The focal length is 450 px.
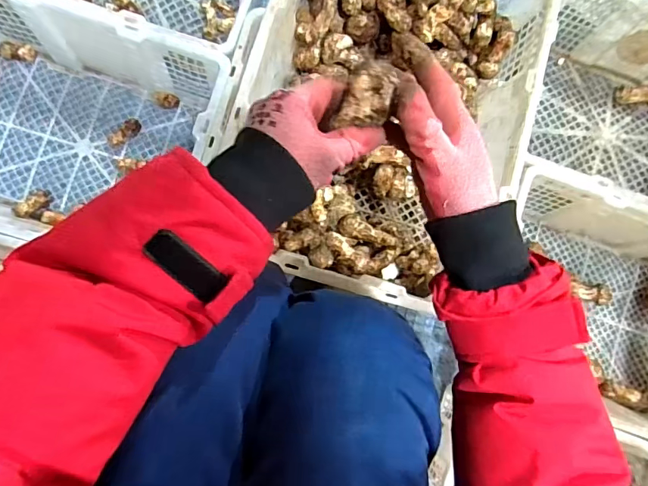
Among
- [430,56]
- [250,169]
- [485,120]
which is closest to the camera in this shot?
[250,169]

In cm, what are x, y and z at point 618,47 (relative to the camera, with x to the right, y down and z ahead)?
(55.6, -36.9, 85.3)

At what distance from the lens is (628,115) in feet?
2.932

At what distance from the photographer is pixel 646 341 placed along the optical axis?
2.873 feet

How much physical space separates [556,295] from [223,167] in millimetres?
247

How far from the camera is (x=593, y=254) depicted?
2.845 ft

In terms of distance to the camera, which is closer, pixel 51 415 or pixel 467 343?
pixel 51 415

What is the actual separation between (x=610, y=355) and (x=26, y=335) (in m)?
0.960

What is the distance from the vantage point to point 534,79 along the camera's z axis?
1.834 feet

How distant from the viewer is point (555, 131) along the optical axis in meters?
0.881

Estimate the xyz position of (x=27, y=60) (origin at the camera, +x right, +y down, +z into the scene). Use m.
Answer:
(-0.515, -0.317, 0.786)

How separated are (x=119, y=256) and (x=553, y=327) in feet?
0.963

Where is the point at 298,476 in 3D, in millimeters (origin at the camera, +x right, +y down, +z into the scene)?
(-18, 163, 316)

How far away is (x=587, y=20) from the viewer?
0.818 m

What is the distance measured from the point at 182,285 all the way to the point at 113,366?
0.056m

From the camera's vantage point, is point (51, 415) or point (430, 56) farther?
point (430, 56)

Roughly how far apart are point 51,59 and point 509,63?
765 mm

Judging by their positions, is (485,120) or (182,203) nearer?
(182,203)

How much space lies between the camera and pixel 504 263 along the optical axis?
0.326 m

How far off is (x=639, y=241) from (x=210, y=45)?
82.7 cm

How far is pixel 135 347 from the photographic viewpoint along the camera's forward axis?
0.830 feet

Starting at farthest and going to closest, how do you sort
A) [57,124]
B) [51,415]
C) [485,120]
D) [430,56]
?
1. [57,124]
2. [485,120]
3. [430,56]
4. [51,415]

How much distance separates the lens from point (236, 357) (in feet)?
1.081
